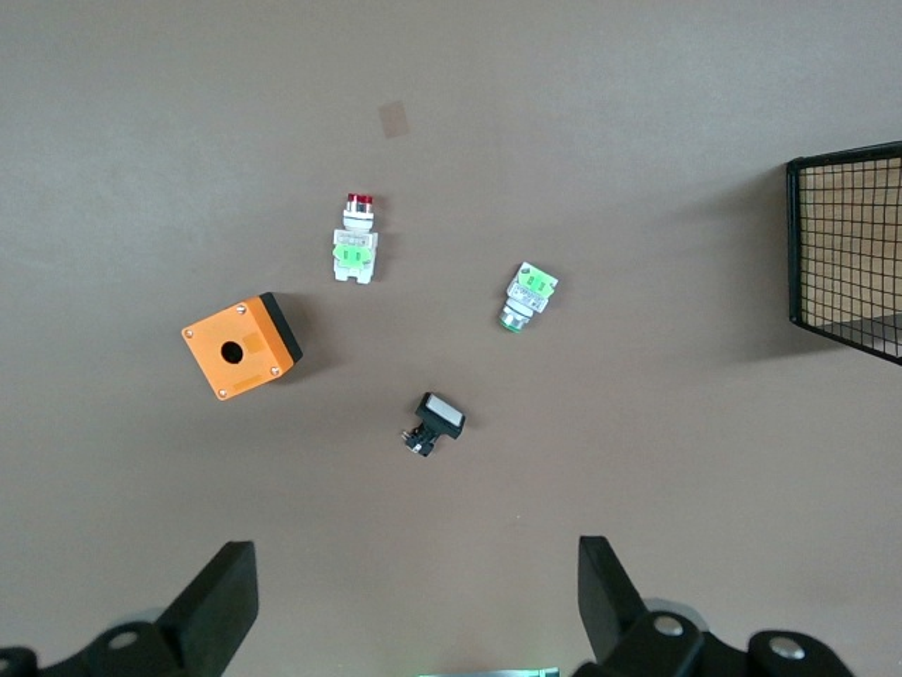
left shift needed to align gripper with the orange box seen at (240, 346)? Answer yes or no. Yes
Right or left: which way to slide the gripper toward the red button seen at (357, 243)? Left
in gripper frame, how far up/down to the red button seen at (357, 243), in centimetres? Up 13 centimetres
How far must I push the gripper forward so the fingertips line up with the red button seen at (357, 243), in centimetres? 36 centimetres
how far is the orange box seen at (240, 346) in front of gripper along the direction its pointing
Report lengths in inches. 14 inches
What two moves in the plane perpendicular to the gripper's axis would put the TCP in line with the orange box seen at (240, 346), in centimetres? Left 19 centimetres and up 3 centimetres
